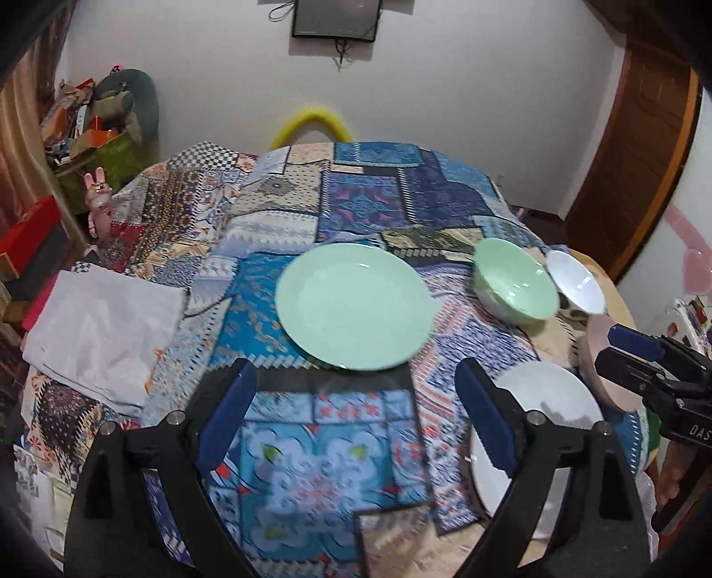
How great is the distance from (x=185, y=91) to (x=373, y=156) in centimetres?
119.3

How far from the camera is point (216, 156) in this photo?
0.722 meters

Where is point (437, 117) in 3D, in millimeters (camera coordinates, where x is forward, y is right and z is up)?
(1322, 470, 990)

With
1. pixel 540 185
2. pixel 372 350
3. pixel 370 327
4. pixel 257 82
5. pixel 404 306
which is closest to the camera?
pixel 372 350

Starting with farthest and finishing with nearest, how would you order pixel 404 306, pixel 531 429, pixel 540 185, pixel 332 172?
pixel 540 185 → pixel 332 172 → pixel 404 306 → pixel 531 429

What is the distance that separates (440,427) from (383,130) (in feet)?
5.033

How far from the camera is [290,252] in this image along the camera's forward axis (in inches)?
19.29

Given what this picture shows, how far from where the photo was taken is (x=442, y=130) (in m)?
1.389

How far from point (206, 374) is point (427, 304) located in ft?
0.902

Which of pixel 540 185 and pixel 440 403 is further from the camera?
pixel 540 185

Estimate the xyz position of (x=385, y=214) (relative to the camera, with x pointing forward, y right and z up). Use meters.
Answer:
(0.604, 0.064, 0.166)

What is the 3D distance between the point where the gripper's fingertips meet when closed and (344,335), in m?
0.167

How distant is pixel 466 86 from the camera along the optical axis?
1.170m

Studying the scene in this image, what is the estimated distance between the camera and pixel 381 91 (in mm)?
1187

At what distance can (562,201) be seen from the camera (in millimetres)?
1857

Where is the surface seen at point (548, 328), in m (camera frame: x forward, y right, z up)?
(0.327, 0.281, -0.060)

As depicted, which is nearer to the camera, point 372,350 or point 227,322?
point 372,350

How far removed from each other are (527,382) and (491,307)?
0.350 feet

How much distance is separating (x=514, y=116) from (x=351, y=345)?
1.861 m

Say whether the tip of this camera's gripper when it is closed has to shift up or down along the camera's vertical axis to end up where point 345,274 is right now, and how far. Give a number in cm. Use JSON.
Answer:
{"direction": "up", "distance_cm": 5.3}

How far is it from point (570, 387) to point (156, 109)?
182.3 cm

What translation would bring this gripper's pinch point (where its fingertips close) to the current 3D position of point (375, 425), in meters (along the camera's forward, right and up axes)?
(0.102, 0.018, -0.094)

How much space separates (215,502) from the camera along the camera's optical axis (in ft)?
0.518

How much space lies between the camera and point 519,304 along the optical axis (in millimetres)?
353

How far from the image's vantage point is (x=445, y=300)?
1.102 ft

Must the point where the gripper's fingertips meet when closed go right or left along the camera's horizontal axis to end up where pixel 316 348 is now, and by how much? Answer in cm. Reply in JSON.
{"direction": "left", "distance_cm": 4.1}

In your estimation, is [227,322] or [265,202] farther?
[265,202]
